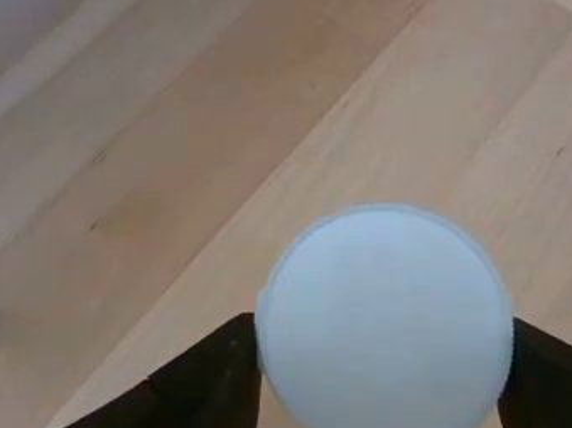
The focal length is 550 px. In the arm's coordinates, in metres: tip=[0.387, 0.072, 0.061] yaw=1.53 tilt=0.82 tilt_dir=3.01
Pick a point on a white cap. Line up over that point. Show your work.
White cap: at (287, 388)
Spot straight below the gripper: (377, 350)
Gap right in the image ≈ -0.018 m
Gap up in the image ≈ -0.012 m
Image right, in the arm's axes = (cos(yaw), sin(yaw)) = (cos(1.53), sin(1.53)) = (0.041, 0.999)
Image up, in the arm's axes = (-sin(yaw), cos(yaw)) = (-0.999, 0.041)
Move = gap right × image right + gap up × image up = -0.018 × (0.041, 0.999) + (-0.012) × (-0.999, 0.041) = (0.011, -0.018) m
New position = tip + move = (0.387, 0.072) + (0.011, -0.018) = (0.398, 0.054) m
Length of the move = √(0.011² + (-0.018)²) = 0.021 m
Lined up before moving (within 0.02 m)? 0.021 ≥ 0.02, so no
